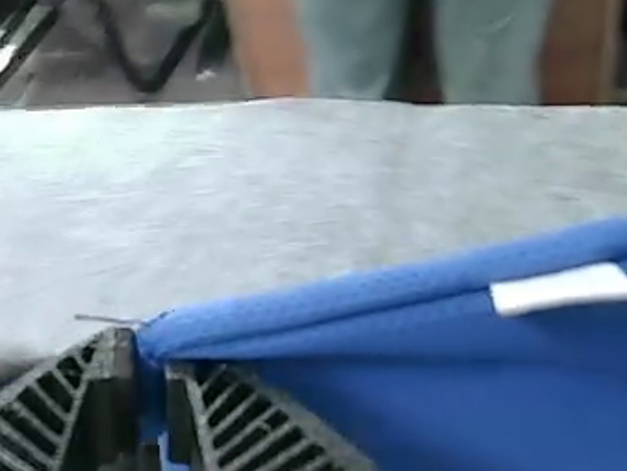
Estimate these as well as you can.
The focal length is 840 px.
The spot at (464, 210) lies at roughly 0.46 meters from the camera.
The actual distance between the spot at (49, 47) and the spot at (368, 52) is close to 1.19 meters.
The photo places the spot at (49, 47) at a depth of 2.04 meters.
The Euclidean distance from the spot at (247, 121) to the spot at (8, 165) measures 0.16 meters.
The camera's distance to the spot at (8, 165) comes out to 0.54 meters.
Of the spot at (344, 388) and the spot at (247, 121), the camera is closer to the spot at (344, 388).
Of the spot at (418, 127) and the spot at (368, 52), the lower depth value goes to the spot at (418, 127).
